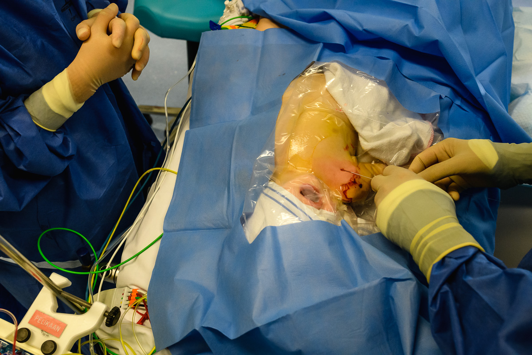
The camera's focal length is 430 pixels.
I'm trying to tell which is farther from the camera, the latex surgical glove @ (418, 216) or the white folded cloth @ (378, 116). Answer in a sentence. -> That's the white folded cloth.
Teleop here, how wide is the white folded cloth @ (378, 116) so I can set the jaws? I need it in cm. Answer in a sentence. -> I'd put it at 11.2 centimetres.
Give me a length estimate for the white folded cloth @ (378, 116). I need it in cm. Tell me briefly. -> 20.6 centimetres, roughly.
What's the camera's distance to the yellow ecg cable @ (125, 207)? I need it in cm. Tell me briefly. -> Somewhere near 79.2 centimetres.
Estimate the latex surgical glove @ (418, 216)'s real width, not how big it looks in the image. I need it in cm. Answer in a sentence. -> I'd say 9.6 centimetres.
